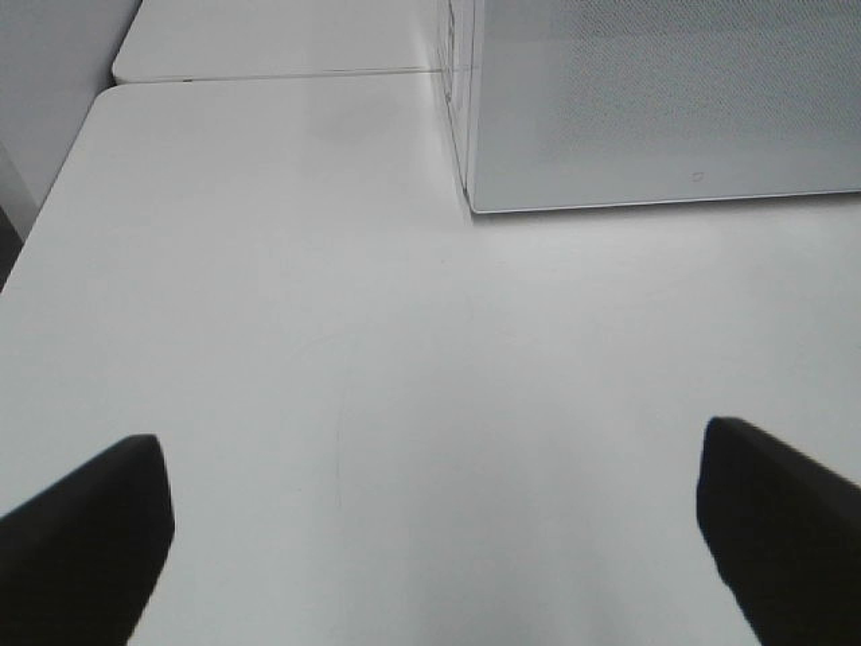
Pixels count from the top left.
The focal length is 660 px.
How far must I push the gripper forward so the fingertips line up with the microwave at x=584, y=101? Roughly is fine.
About 36 cm.
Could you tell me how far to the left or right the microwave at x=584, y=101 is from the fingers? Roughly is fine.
Probably 11 cm to the right.
